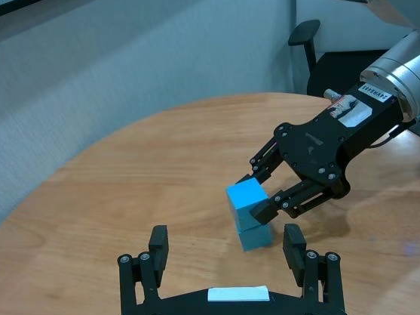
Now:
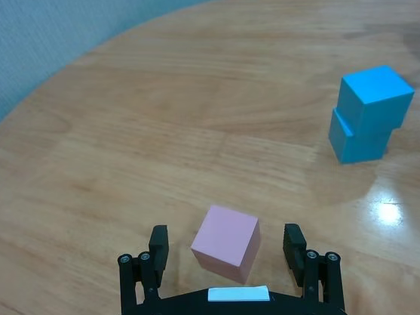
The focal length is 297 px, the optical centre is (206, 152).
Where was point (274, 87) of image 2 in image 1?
[202, 189]
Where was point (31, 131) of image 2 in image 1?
[11, 248]
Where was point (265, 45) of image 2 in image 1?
[197, 152]
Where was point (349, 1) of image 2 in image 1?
[260, 106]
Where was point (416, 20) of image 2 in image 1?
[305, 120]
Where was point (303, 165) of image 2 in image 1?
[218, 256]
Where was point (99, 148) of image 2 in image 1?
[67, 258]
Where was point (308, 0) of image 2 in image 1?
[231, 107]
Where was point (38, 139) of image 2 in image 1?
[18, 255]
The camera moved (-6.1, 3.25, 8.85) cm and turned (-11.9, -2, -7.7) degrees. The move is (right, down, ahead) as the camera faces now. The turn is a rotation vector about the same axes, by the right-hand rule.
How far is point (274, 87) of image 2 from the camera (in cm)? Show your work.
Match in image 1: (202, 189)
Lens distortion: small
With the camera's turn undone = (202, 189) rotated by (11.9, 2, 7.7) degrees = (212, 127)
Shift in x = 212 - 274 = -62 px
Pixels from centre = 212 - 206 = 6 px
Depth = (focal length × move right - pixels from centre × move ahead) / shift = (297 × (-6.1) - 6 × 8.85) / (-62) = (-1811.7 - 53.1) / (-62) = -1864.8 / (-62) = 30.1 cm
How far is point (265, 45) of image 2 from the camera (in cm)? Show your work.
Match in image 1: (197, 152)
Lens distortion: small
With the camera's turn undone = (197, 152) rotated by (11.9, 2, 7.7) degrees = (212, 89)
Shift in x = 212 - 265 = -53 px
Pixels from centre = 212 - 206 = 6 px
Depth = (focal length × move right - pixels from centre × move ahead) / shift = (297 × (-6.1) - 6 × 8.85) / (-53) = (-1811.7 - 53.1) / (-53) = -1864.8 / (-53) = 35.2 cm
